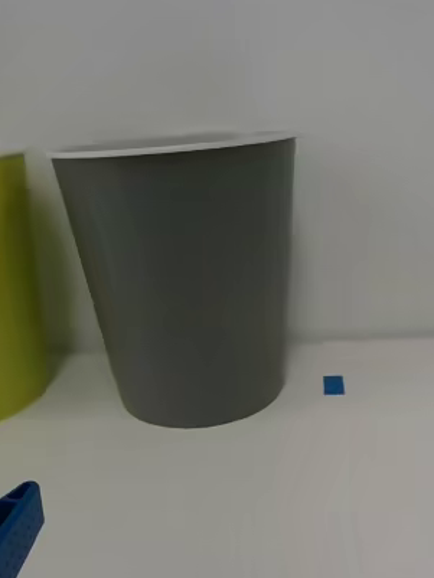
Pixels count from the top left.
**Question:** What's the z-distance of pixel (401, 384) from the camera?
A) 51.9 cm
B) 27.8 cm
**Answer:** A)

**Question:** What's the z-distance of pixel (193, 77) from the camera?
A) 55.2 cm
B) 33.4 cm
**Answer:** A)

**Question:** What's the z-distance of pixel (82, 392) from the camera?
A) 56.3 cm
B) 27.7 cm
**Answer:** A)

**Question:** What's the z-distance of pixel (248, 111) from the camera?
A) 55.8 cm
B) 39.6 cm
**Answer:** A)

